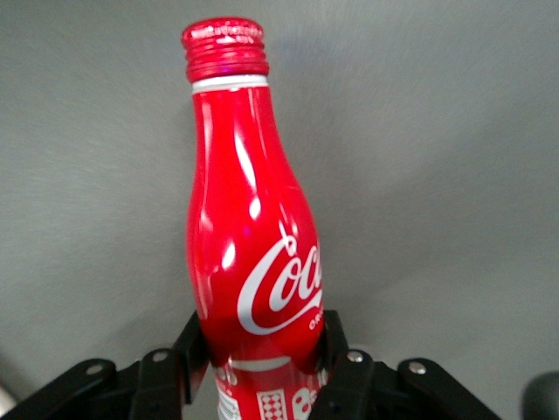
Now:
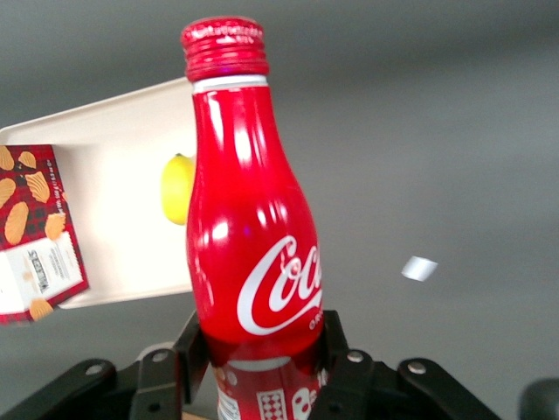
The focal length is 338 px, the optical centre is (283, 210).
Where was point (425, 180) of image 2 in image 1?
[185, 134]
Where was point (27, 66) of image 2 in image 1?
out of view
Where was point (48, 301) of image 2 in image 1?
out of view
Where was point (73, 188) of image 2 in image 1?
out of view
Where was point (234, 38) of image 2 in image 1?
moved
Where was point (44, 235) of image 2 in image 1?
out of view
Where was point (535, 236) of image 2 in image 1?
[463, 160]
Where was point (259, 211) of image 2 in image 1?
moved
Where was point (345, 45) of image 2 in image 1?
out of view
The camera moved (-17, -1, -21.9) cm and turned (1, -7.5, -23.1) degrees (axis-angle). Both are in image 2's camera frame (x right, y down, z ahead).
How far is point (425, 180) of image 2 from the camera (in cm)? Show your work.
Same point in image 1: (185, 134)
Lens distortion: small
Without the rotation = (185, 134) rotated by (-1, 7.5, 23.1) degrees = (266, 119)
Shift in x = 266 - 425 = -159 px
Pixels from centre = 266 - 283 = -17 px
Depth = (focal length * move right - pixels from centre * move ahead) / shift = (338 * (-17) - (-17) * (-21.9)) / (-159) = (-5746 - 372.3) / (-159) = -6118.3 / (-159) = 38.5 cm
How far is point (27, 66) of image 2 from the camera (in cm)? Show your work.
Same point in image 1: out of view, so can't triangulate
Depth ~ 42.9 cm
